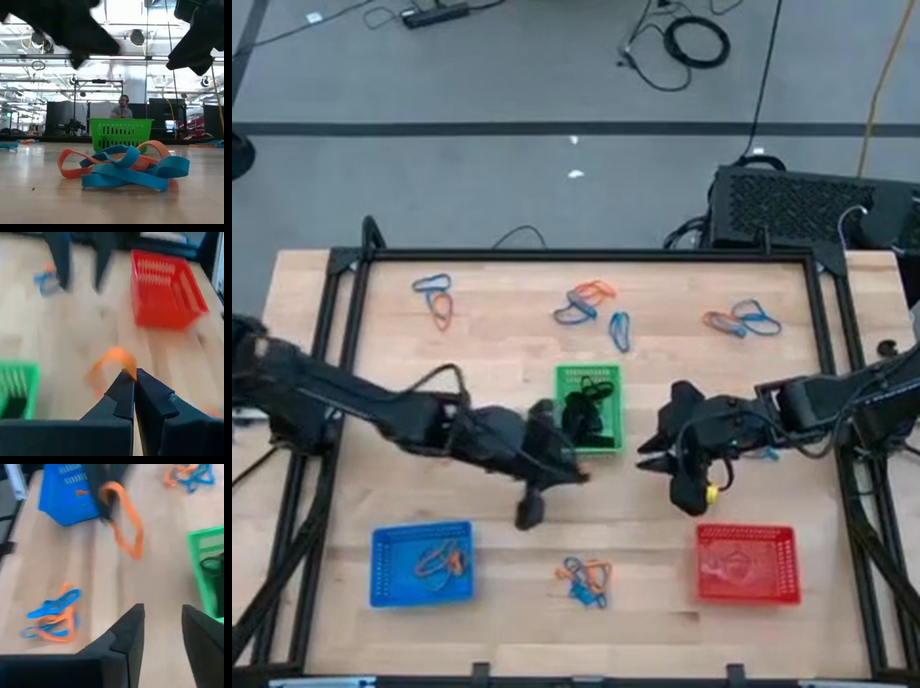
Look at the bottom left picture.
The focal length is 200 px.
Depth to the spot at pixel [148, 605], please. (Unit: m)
0.26m

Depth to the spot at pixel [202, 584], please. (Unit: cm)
19cm

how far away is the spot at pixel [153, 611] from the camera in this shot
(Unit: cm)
25cm

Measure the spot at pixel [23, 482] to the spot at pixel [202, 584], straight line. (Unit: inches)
20in

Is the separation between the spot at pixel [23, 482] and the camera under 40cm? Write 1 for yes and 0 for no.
0

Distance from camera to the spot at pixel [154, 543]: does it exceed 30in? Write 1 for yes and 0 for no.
0

